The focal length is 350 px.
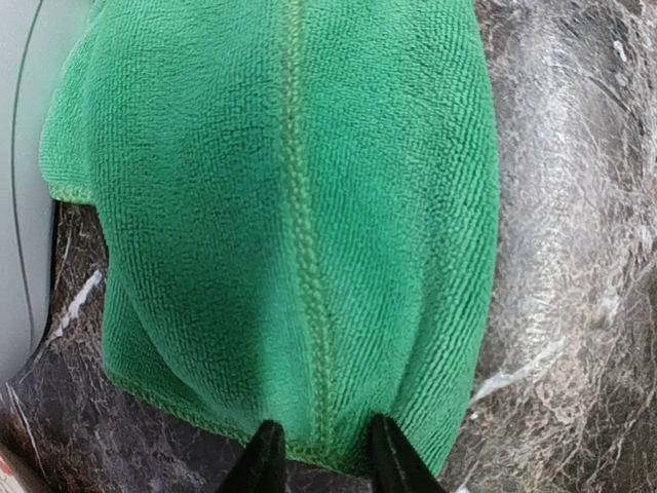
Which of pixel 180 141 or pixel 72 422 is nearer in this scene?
pixel 180 141

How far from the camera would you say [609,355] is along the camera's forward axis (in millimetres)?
82

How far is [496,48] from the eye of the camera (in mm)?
86

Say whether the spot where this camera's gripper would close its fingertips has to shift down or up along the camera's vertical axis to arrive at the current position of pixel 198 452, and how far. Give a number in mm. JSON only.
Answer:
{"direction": "down", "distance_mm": 26}

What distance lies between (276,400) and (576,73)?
0.134 meters

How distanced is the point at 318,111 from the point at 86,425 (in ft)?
0.567

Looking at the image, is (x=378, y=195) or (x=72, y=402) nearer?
(x=378, y=195)

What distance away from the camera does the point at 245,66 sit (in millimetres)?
82

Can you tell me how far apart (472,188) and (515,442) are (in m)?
0.083

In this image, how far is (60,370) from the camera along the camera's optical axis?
13.2 cm

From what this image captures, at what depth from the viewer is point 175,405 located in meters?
0.106

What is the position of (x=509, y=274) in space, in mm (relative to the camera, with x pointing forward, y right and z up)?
(90, 54, -8)

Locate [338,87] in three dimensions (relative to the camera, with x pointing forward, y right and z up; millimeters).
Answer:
(82, 5, 40)

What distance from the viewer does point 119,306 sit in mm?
102

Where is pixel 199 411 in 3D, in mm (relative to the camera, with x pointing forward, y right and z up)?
(104, -40, -54)

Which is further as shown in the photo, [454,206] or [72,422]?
[72,422]

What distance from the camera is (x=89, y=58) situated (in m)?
0.091

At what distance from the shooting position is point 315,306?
0.281 ft

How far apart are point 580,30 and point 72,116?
0.564ft

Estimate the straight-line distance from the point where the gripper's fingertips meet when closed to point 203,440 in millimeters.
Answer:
55

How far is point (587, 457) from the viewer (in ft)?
0.276

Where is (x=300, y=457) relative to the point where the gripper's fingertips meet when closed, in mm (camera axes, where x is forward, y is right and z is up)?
(0, -8, -9)

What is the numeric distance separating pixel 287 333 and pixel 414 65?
7.5 centimetres

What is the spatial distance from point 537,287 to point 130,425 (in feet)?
0.531

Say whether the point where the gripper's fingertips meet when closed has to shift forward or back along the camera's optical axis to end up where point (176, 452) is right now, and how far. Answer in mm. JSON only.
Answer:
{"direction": "forward", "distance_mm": 26}
